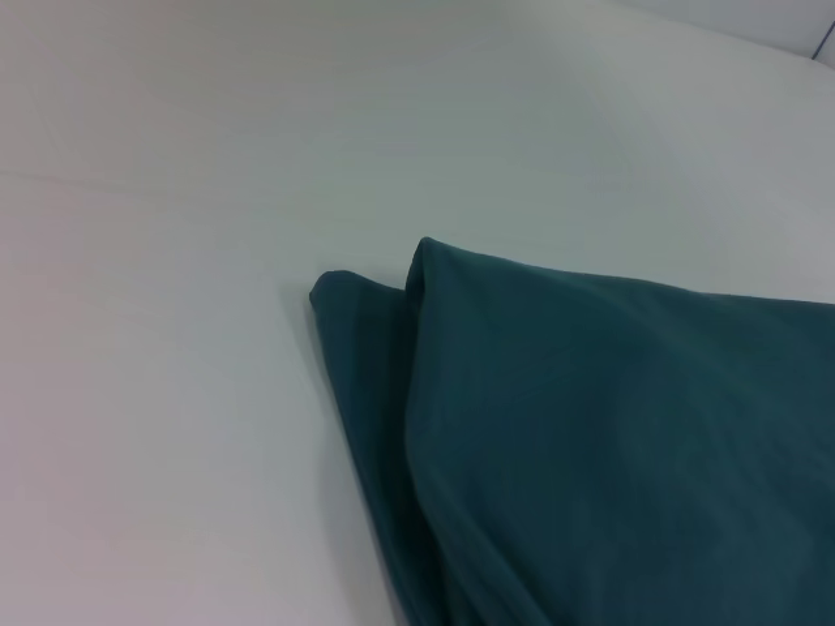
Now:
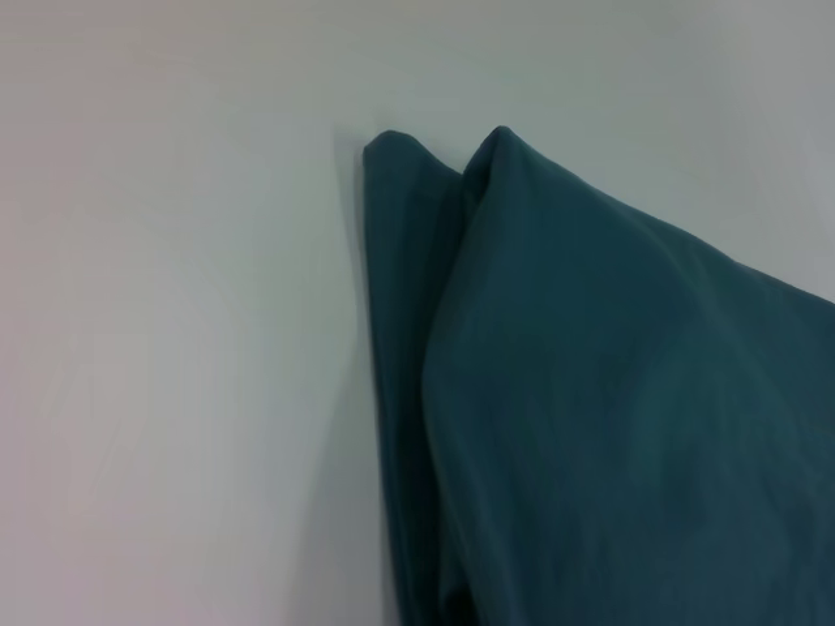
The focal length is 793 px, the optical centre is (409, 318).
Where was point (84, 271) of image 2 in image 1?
[28, 588]
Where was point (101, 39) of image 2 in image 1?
[17, 337]
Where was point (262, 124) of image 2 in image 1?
[196, 363]
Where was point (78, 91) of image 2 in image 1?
[0, 397]
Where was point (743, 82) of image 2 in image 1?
[677, 153]
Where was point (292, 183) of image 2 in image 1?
[238, 412]
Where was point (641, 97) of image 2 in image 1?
[578, 202]
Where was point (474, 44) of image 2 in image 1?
[397, 211]
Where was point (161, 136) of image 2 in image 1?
[92, 412]
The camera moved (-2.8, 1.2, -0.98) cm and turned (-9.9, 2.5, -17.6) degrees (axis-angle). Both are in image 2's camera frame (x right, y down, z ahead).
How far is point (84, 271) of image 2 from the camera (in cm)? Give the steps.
Match in image 1: (28, 588)
Lens distortion: small
With the camera's turn undone = (28, 588) rotated by (9.9, -2.5, 17.6) degrees = (-46, 319)
Parallax in x = -46 − 84 = -130 px
Pixels from centre = -46 − 409 = -455 px
Depth = (focal length × move right − pixels from centre × move ahead) / parallax = (793 × (-2.8) − (-455) × (-0.98)) / (-130) = (-2220.4 − 445.9) / (-130) = -2666.3 / (-130) = 20.5 cm
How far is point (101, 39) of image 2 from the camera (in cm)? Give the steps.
Match in image 1: (17, 337)
Lens distortion: small
With the camera's turn undone = (17, 337) rotated by (9.9, -2.5, 17.6) degrees = (-2, 69)
Parallax in x = -2 − 101 = -103 px
Pixels from centre = -2 − 409 = -411 px
Depth = (focal length × move right − pixels from centre × move ahead) / parallax = (793 × (-2.8) − (-411) × (-0.98)) / (-103) = (-2220.4 − 402.78) / (-103) = -2623.18 / (-103) = 25.5 cm
